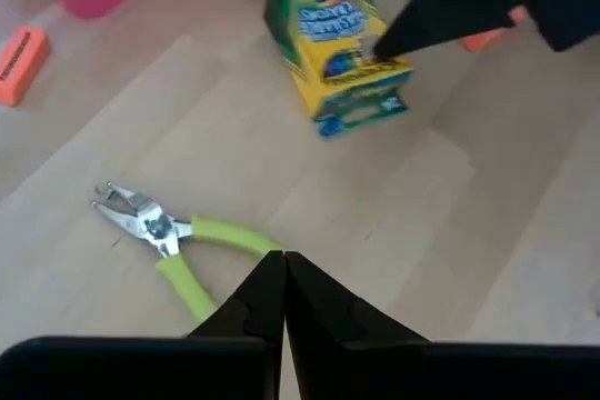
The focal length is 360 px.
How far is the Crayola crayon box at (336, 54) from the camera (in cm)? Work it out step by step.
True size ~ 6.6 cm
Edges: (293, 75), (381, 34)
Size in pixels = sqrt((381 - 293)**2 + (75 - 34)**2) = 97 px
Distance = focal length * true size / size in pixels = 360 * 6.6 / 97 = 24.5 cm
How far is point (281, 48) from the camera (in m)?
0.269
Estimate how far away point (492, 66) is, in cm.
28.5
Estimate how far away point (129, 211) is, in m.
0.224
